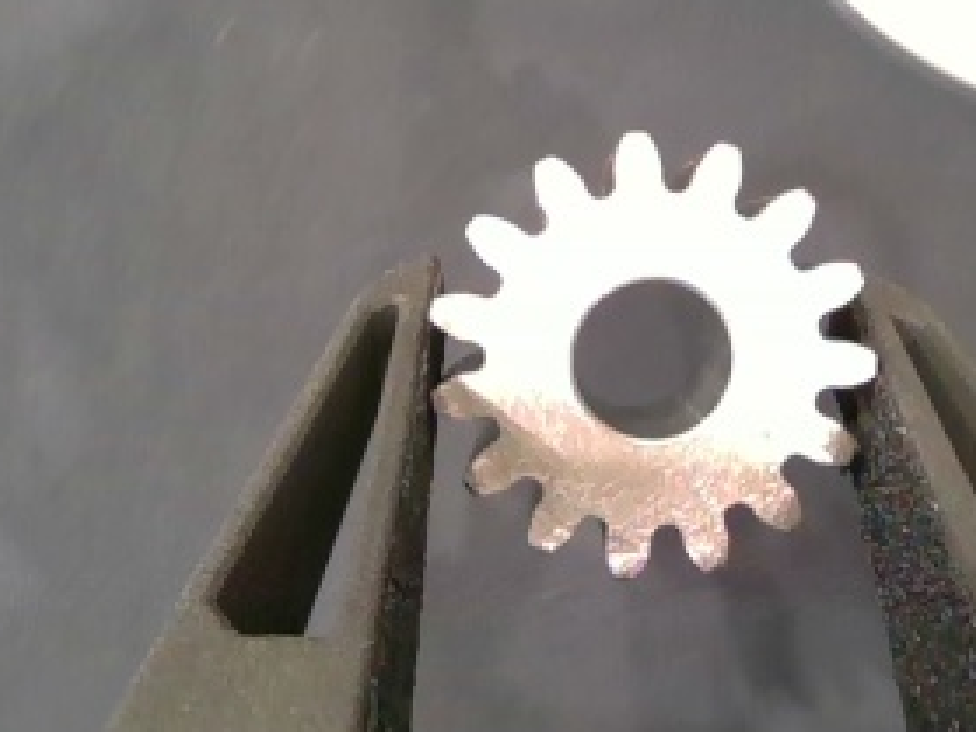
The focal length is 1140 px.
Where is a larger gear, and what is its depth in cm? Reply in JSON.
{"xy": [648, 232], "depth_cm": 10.8}
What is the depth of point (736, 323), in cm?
10.8
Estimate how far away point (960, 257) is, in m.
0.20
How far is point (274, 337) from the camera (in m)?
0.21
